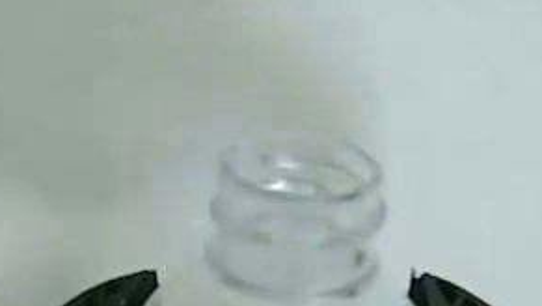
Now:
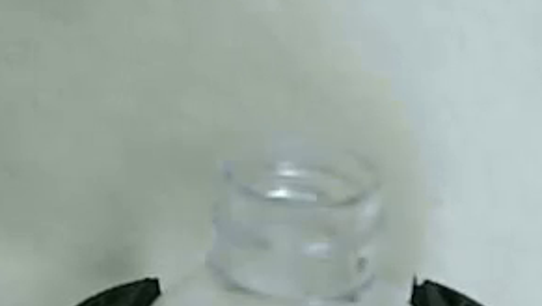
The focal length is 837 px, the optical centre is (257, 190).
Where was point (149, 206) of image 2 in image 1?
[89, 141]
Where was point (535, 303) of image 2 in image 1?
[454, 202]
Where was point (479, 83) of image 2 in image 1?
out of view
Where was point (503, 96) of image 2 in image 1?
[402, 8]
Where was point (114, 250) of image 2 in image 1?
[61, 187]
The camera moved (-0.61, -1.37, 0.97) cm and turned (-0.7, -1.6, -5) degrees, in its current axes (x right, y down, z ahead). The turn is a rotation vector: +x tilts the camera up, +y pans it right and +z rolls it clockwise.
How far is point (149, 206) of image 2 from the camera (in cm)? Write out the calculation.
Same point in image 1: (89, 141)
Lens distortion: small
Without the rotation = (89, 141) rotated by (0.7, 1.6, 5) degrees = (118, 118)
Parallax in y = 118 - 206 = -88 px
Pixels from centre = 118 - 190 = -72 px
Depth = (focal length * move down - pixels from centre * move ahead) / parallax = (837 * (-1.37) - (-72) * 0.97) / (-88) = (-1146.69 - (-69.84)) / (-88) = -1076.85 / (-88) = 12.2 cm
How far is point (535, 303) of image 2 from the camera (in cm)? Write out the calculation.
Same point in image 1: (454, 202)
Lens distortion: small
Without the rotation = (454, 202) rotated by (0.7, 1.6, 5) degrees = (477, 210)
Parallax in y = 210 - 303 = -93 px
Pixels from centre = 210 - 190 = 20 px
Depth = (focal length * move down - pixels from centre * move ahead) / parallax = (837 * (-1.37) - 20 * 0.97) / (-93) = (-1146.69 - 19.4) / (-93) = -1166.09 / (-93) = 12.5 cm
